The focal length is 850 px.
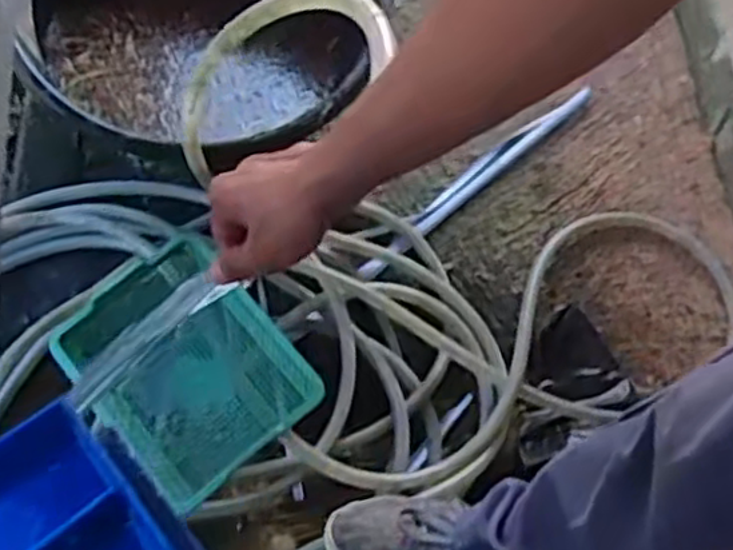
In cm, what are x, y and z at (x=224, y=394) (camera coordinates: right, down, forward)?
(-18.5, 15.6, 110.9)

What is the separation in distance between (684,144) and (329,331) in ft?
2.344

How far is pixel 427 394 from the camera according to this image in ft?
3.998

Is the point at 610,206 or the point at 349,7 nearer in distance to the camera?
the point at 349,7

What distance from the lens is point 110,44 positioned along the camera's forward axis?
1.267 metres

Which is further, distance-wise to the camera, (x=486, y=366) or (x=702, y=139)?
(x=702, y=139)

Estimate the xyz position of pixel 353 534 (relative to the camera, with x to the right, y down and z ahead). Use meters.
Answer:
(-0.015, 0.291, 0.955)

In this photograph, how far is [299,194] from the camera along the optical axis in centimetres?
48.7

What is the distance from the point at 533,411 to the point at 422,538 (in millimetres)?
384

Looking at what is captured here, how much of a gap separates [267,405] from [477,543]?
0.336 m

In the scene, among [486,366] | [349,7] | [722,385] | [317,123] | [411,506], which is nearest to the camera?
[722,385]

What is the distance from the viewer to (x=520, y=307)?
133.0 centimetres

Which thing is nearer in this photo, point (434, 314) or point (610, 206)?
point (434, 314)

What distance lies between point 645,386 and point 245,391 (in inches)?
24.14

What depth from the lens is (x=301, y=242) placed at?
510mm

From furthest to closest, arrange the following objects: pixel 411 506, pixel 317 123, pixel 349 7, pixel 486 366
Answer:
1. pixel 486 366
2. pixel 317 123
3. pixel 411 506
4. pixel 349 7

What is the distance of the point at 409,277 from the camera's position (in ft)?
4.298

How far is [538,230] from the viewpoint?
4.550ft

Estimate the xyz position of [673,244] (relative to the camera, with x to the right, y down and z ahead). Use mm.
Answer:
(502, -49, 1411)

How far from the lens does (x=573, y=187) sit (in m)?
1.429

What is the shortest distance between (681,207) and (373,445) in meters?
0.692

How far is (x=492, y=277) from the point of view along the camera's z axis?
1350 millimetres

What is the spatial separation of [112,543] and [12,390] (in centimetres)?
92.8
